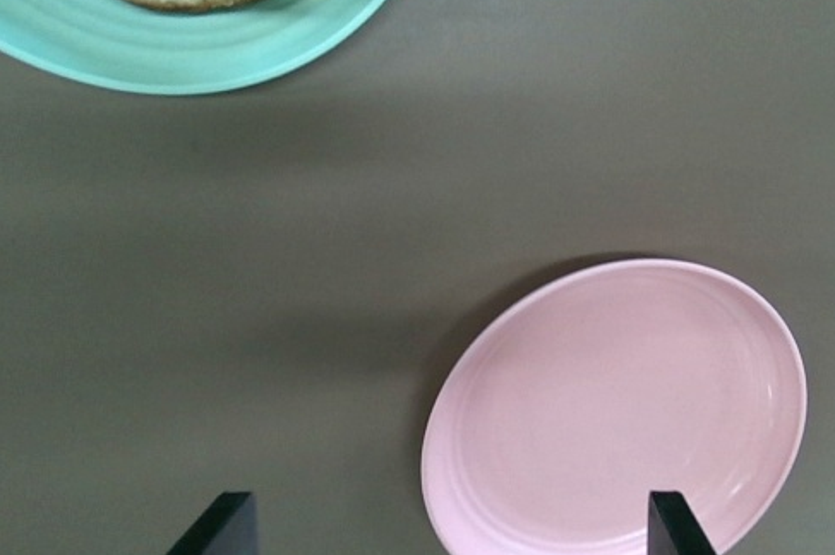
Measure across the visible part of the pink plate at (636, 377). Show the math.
Actual size ≈ 19.4 cm
Edges: (434, 528), (789, 335)
Size in the image = √((789 − 434)² + (528 − 335)²) = 404 px
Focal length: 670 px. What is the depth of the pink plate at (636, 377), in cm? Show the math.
Distance from the camera = focal length × actual size ÷ size in the image = 670 × 19.4 ÷ 404 = 32.2 cm
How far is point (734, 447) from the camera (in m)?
0.357
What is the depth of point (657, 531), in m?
0.138
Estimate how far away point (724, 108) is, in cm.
30.3
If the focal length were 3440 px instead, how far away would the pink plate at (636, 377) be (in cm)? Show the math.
Distance from the camera = focal length × actual size ÷ size in the image = 3440 × 19.4 ÷ 404 = 165.2 cm
